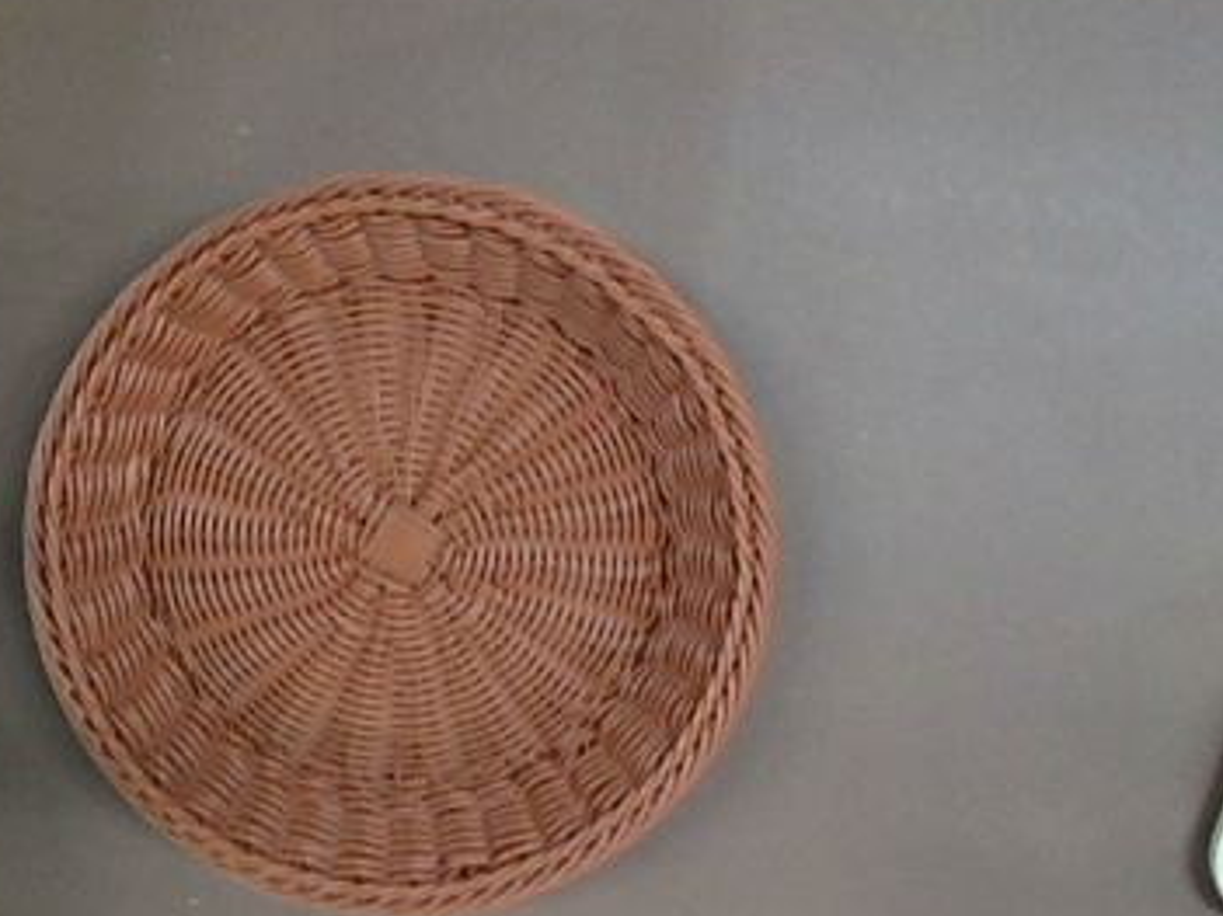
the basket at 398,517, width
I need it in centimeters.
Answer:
29.0 centimeters
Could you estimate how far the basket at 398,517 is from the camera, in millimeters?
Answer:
559 millimeters
